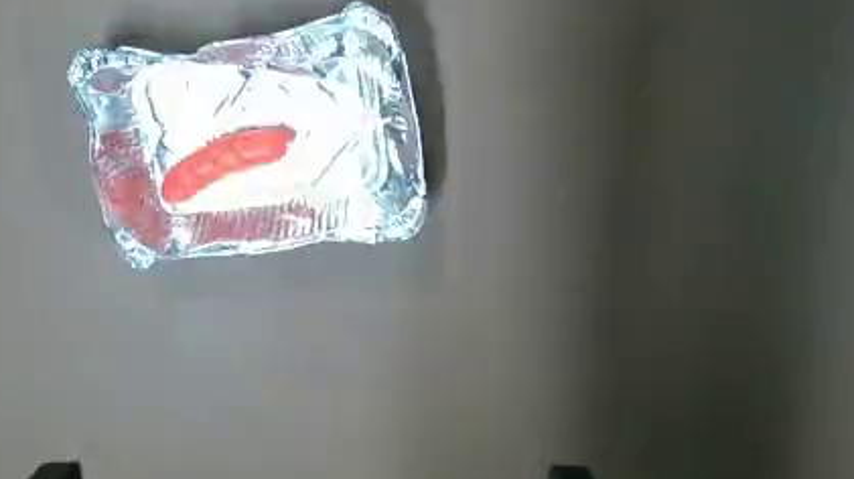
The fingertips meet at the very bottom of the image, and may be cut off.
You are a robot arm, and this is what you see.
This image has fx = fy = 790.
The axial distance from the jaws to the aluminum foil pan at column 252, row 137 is 16 in.
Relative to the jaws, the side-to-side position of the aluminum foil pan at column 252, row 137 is 3 in to the left.
